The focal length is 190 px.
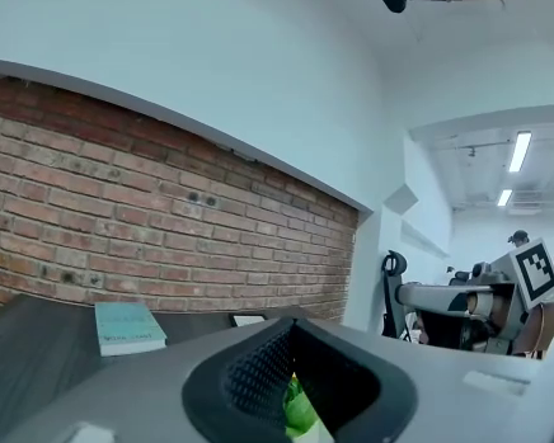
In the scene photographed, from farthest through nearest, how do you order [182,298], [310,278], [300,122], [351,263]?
[351,263], [310,278], [300,122], [182,298]

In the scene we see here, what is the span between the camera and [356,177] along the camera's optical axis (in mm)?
1099

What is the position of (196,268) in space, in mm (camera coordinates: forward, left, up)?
(692, 306, -175)

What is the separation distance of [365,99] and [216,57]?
1128 mm

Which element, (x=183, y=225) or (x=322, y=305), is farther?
(x=322, y=305)

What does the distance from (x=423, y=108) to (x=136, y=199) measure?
1901 millimetres

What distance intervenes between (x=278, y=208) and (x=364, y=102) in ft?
3.479

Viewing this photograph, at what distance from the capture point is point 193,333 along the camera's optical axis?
1.724ft

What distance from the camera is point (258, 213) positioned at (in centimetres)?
85.7

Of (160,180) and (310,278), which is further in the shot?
(310,278)

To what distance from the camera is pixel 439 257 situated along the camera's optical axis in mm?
3368

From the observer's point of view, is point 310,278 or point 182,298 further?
point 310,278

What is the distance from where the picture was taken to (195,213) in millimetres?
694

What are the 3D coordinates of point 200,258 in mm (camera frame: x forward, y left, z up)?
(702, 292, -138)

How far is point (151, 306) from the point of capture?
588 mm

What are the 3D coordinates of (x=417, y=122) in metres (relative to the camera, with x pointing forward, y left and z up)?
(1.175, -1.068, 0.786)

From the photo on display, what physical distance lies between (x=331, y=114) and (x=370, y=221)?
770 millimetres

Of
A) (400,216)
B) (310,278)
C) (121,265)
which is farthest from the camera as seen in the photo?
(400,216)

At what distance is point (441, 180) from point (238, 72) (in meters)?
4.529

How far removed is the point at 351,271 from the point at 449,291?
1260 mm

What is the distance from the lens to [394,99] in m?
1.347

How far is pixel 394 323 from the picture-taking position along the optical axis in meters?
0.995

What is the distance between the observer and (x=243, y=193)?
812mm
